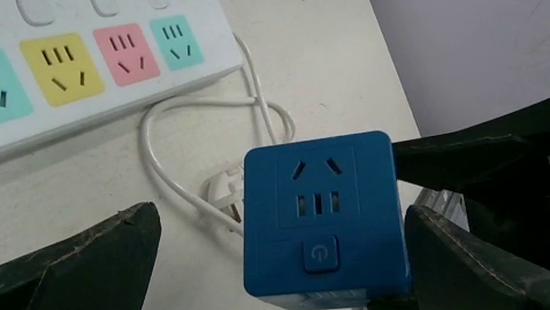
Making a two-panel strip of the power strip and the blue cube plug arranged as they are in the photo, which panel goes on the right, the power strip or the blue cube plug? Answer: the blue cube plug
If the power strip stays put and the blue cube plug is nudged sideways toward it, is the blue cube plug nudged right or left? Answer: left
